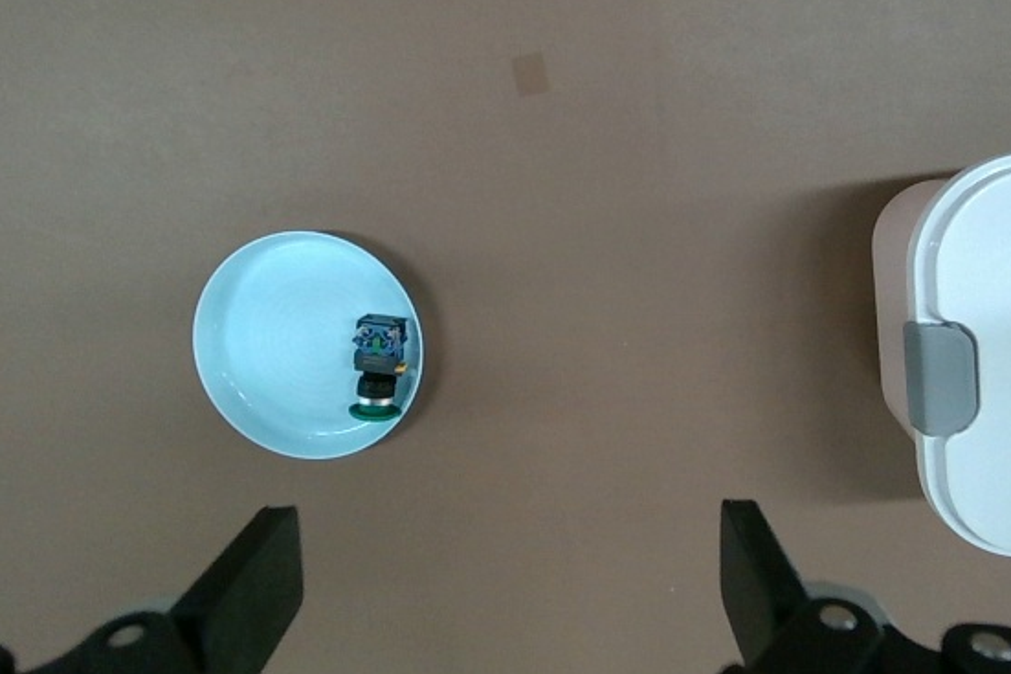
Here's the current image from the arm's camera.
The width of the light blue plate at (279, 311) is 18.5 centimetres.
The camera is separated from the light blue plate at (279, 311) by 57.1 centimetres.
